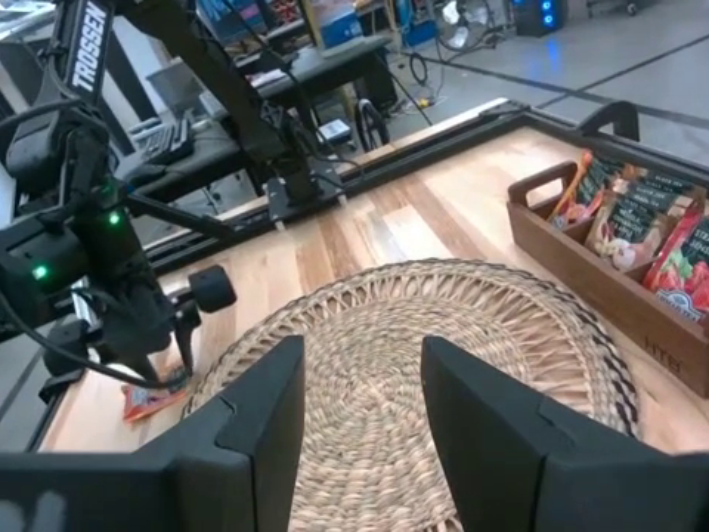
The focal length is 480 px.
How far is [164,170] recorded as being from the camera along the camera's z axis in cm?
107.1

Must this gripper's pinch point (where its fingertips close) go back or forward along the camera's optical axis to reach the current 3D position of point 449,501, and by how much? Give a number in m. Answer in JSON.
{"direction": "forward", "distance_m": 0.189}

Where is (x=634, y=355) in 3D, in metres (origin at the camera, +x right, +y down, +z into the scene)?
(0.199, 0.064, 0.357)

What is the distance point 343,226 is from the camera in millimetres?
697

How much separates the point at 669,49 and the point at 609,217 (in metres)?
3.692

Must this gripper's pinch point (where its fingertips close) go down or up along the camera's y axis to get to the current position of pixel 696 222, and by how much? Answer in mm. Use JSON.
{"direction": "up", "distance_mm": 48}

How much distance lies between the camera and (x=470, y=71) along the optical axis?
448.0cm

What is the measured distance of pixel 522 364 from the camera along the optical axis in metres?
0.376

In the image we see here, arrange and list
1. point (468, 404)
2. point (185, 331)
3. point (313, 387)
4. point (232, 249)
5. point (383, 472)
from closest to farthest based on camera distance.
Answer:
point (468, 404)
point (383, 472)
point (313, 387)
point (185, 331)
point (232, 249)

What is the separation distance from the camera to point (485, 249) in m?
0.531

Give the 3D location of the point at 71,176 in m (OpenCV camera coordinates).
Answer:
(-0.226, -0.071, 0.365)

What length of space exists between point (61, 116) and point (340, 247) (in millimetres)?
365

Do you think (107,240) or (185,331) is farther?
(185,331)

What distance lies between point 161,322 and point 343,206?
0.409 meters

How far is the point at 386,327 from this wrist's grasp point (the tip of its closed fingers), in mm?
362

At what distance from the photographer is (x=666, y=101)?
8.823ft

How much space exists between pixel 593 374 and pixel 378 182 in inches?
19.56

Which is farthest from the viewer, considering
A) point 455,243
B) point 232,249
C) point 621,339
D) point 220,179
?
point 220,179

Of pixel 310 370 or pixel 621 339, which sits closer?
pixel 621 339

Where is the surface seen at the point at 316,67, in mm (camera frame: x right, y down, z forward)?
(-86, -443, 1068)

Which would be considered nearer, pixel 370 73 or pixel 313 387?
pixel 313 387

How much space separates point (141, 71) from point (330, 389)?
3.761 metres

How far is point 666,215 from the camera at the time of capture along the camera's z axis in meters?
0.363

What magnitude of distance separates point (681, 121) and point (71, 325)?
9.400 ft

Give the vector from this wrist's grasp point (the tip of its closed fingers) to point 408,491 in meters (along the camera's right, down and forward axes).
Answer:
(0.032, 0.128, 0.205)

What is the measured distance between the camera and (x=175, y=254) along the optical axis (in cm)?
77.6

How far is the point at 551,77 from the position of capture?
359.1 centimetres
